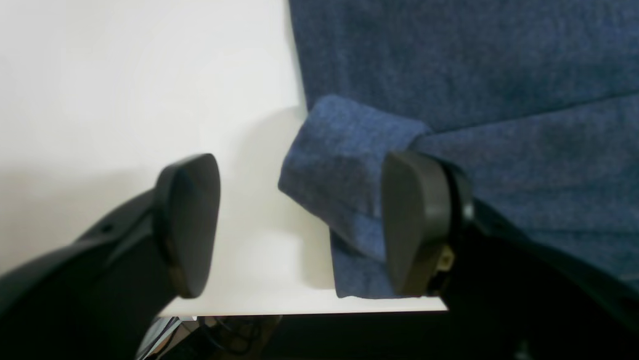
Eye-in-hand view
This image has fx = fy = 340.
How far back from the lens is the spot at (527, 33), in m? 0.13 m
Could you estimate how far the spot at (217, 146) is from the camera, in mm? 191 mm
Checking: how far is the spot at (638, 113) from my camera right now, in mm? 126 mm
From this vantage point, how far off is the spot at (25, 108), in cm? 24 cm
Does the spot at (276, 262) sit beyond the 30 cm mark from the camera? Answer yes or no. no
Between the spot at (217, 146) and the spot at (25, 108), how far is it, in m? 0.16 m
